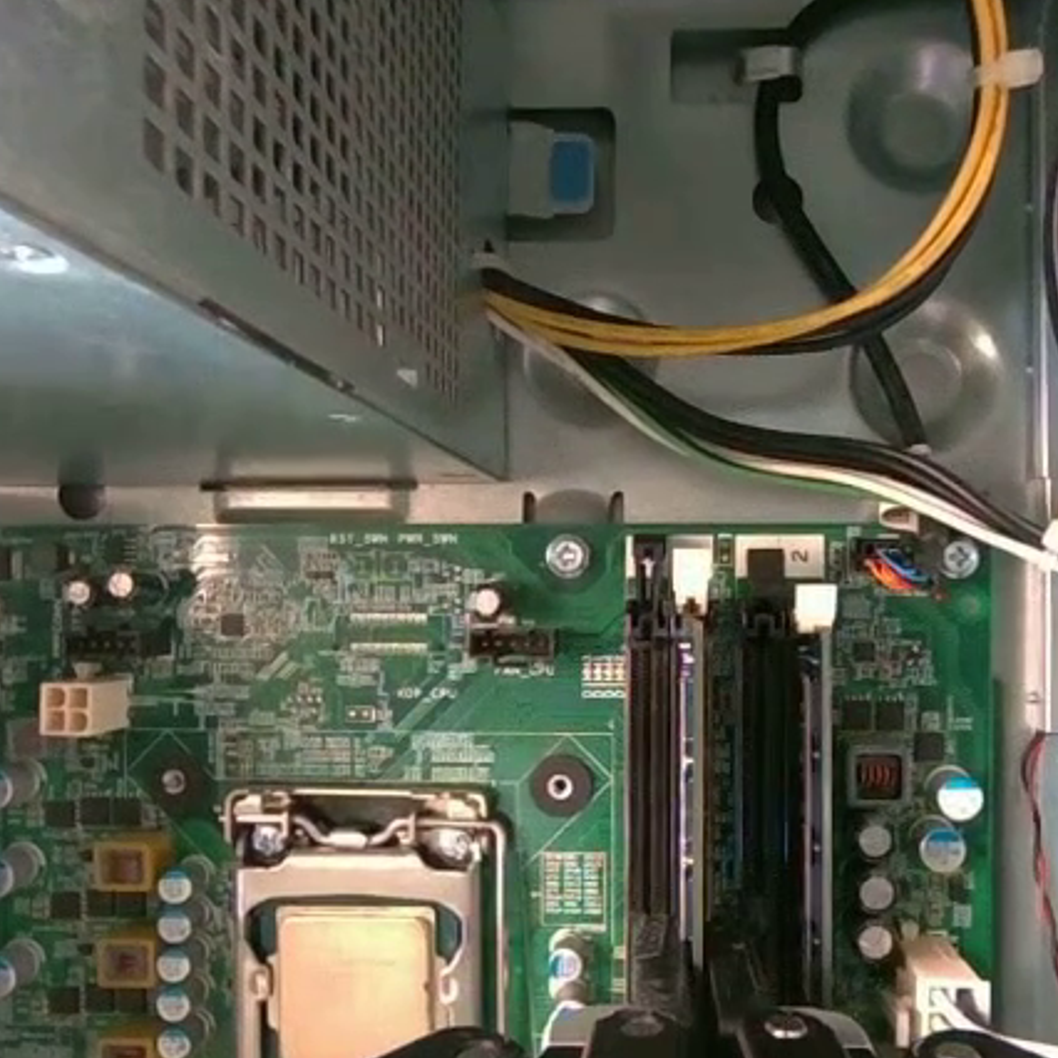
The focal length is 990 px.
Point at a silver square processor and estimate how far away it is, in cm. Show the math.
Pixel: (346, 989)
Edges: (275, 989), (434, 995)
Span in the image = √((434 − 275)² + (995 − 989)²) = 159 px
True span ≈ 3.0 cm
Distance = focal length × true span / span in the image = 990 × 3.0 / 159 = 18.7 cm
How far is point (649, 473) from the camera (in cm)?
19.5
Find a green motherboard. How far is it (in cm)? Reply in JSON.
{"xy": [336, 689], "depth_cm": 18.8}
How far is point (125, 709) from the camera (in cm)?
18.9
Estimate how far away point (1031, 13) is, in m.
0.188
